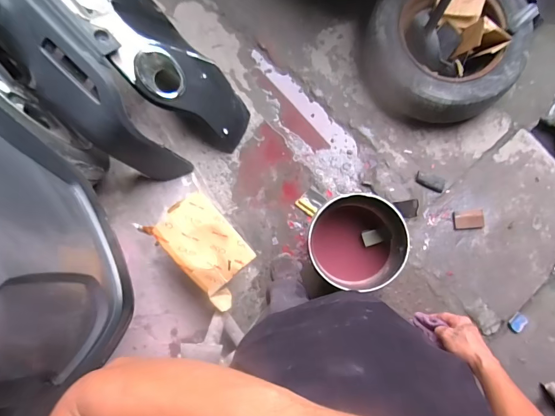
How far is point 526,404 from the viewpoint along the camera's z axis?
423 millimetres

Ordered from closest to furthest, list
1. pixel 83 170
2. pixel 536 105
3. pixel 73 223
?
pixel 73 223 → pixel 83 170 → pixel 536 105

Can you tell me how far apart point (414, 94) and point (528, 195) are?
23.85 inches

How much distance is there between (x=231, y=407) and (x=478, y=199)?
138.5 centimetres

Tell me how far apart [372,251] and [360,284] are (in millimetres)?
141

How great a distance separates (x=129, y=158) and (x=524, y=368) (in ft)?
5.54

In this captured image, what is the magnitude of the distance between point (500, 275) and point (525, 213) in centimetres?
26.0

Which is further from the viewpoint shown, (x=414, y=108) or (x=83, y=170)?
(x=414, y=108)

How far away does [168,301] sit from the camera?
4.597 ft

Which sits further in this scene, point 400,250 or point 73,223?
point 400,250

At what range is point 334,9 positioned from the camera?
1497mm

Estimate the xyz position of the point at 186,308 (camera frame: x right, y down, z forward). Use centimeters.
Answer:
(-36.1, 41.0, 137.6)

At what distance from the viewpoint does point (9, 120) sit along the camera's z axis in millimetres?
939

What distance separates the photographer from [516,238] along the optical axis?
126.9 cm

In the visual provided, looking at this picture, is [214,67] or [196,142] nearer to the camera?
[214,67]

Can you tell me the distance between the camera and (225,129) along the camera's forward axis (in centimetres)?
137.0

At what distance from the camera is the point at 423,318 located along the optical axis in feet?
2.20

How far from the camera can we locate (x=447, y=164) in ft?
4.45

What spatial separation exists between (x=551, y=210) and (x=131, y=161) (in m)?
1.59

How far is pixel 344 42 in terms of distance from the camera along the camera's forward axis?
1.48 metres

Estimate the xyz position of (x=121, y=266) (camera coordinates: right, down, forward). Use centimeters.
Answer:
(-44.2, 17.0, 99.6)

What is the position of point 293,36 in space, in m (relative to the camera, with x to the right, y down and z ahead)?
(0.071, -0.699, 1.479)

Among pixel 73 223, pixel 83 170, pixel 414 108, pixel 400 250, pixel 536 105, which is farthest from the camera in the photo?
pixel 536 105
